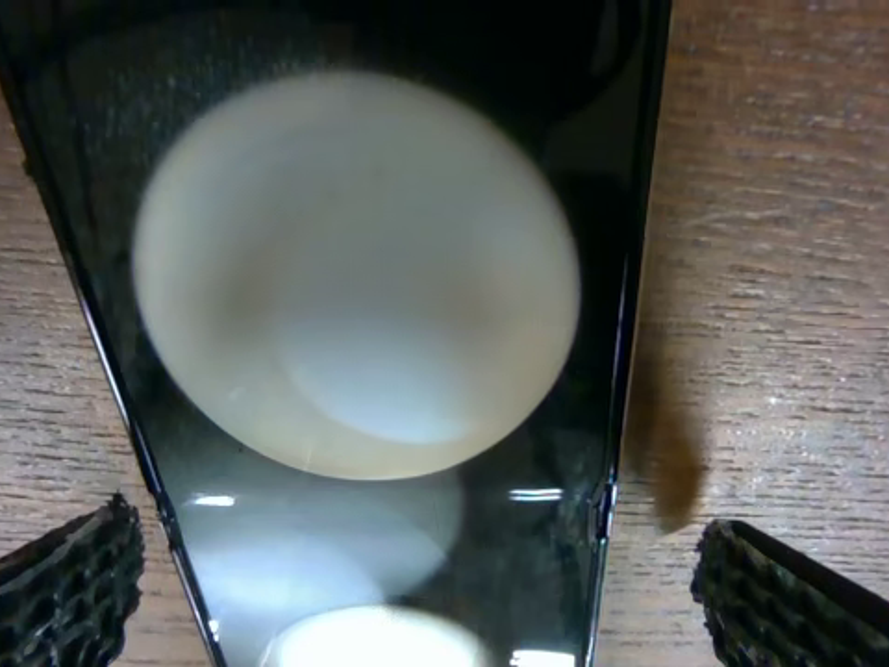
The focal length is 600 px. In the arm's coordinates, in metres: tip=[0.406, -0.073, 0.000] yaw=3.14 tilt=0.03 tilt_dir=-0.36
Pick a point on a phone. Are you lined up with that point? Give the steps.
Phone: pixel (465, 545)
Where the gripper would land: (429, 521)
Offset right in the image ≈ 0.006 m
Offset up in the image ≈ -0.006 m
Image right, in the arm's axes = (cos(yaw), sin(yaw)) = (cos(3.14), sin(3.14)) = (-1.000, 0.002)
Image up, in the arm's axes = (-sin(yaw), cos(yaw)) = (-0.002, -1.000)
Move = offset right × image right + offset up × image up = 0.006 × (-1.000, 0.002) + (-0.006) × (-0.002, -1.000) = (-0.006, 0.006) m
Goal = tip + move = (0.406, -0.073) + (-0.006, 0.006) = (0.400, -0.067) m
Distance to move = √((-0.006)² + 0.006²) = 0.008 m
Lined up (within 0.02 m)? 0.008 < 0.02, so yes
